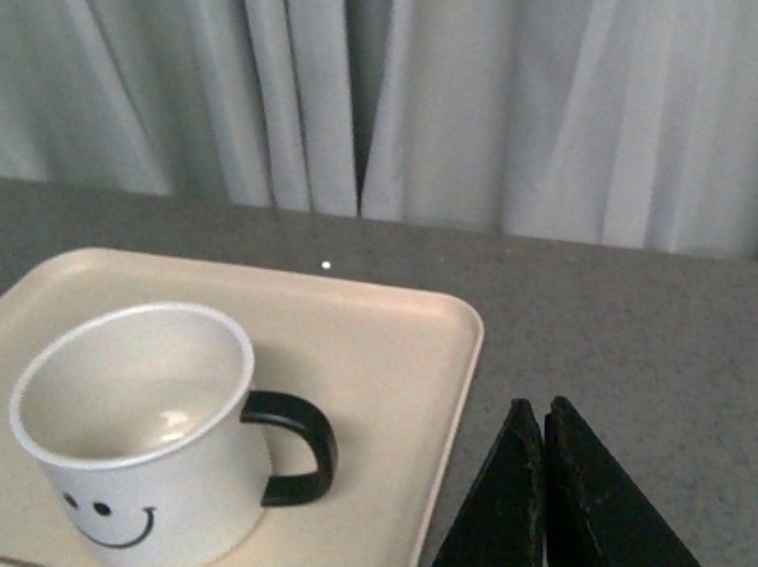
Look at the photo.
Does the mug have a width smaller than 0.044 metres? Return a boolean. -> false
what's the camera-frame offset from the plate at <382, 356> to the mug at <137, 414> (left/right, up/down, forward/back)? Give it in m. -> left by 0.109, then down by 0.017, then back by 0.086
